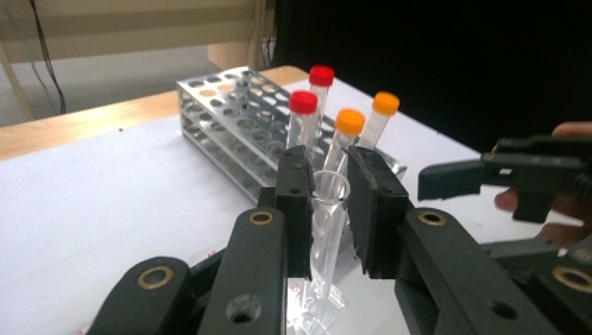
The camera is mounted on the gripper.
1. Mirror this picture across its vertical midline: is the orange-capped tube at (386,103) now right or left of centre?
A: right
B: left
B
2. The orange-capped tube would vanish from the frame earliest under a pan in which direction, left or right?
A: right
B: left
B
